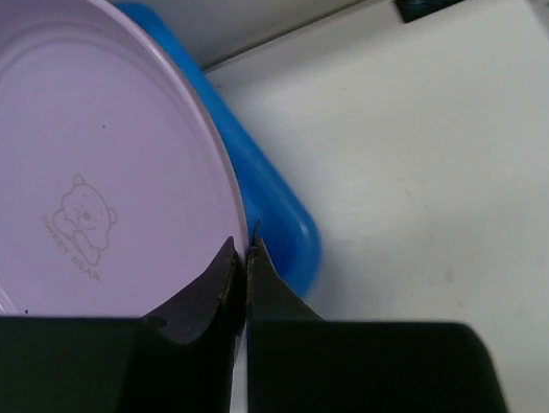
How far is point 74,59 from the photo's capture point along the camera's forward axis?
161 millimetres

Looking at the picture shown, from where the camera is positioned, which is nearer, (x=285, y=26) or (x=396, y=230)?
(x=396, y=230)

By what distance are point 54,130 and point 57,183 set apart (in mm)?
24

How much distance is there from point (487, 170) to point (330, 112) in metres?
0.161

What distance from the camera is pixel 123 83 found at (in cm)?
15.6

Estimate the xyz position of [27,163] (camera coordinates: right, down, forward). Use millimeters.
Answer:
(-116, -20, 187)

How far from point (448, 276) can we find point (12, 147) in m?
0.344

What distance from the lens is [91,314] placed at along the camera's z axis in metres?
0.195

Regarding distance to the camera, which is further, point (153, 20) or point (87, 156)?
point (153, 20)

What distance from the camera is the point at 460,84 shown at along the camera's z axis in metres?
0.402

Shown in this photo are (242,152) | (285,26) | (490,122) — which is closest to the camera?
(242,152)

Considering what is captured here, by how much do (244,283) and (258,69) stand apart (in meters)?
0.399

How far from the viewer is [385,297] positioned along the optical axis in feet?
1.235

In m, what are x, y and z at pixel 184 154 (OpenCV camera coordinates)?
(-0.034, -0.020, 0.153)

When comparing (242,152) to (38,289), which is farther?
(242,152)

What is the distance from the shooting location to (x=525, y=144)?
14.79 inches

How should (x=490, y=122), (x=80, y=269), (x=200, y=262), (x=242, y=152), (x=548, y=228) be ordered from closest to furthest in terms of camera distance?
(x=200, y=262) < (x=80, y=269) < (x=242, y=152) < (x=548, y=228) < (x=490, y=122)

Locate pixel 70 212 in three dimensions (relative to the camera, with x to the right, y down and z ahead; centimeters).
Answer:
(-9.4, 0.3, 18.6)

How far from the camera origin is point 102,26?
147 millimetres

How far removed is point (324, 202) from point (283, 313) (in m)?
0.331

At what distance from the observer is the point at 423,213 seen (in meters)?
0.384

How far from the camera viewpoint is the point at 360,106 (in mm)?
422

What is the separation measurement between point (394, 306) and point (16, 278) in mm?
298
